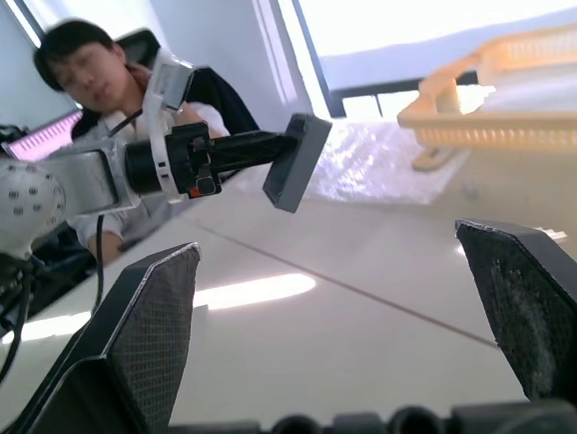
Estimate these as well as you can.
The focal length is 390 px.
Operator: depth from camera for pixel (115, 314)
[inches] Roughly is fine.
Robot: 3 in
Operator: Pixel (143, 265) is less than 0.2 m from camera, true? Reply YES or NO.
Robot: YES
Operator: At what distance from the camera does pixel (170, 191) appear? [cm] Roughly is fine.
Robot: 31 cm
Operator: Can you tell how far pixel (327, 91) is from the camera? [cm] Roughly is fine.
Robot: 107 cm
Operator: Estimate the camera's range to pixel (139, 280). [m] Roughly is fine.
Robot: 0.07 m
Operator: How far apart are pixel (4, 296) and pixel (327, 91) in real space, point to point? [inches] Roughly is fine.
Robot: 37 in
